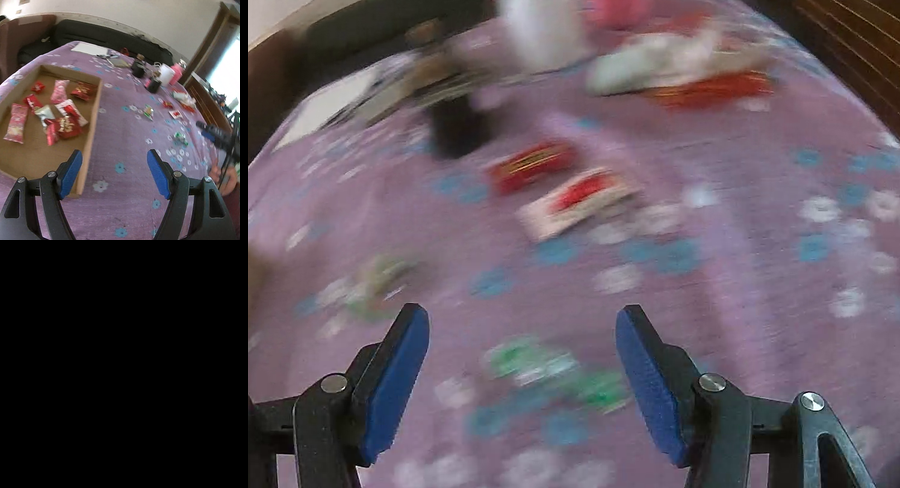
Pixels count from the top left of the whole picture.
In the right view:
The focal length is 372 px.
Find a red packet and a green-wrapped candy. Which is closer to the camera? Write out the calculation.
Red packet: pixel (534, 165), depth: about 27.6 cm
Green-wrapped candy: pixel (552, 371), depth: about 18.0 cm
Depths: 18.0 < 27.6
Answer: green-wrapped candy
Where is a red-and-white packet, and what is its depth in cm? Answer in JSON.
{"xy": [576, 200], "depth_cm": 24.7}
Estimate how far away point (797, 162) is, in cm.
21.4
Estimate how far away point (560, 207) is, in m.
0.250
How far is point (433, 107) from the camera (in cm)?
30.7
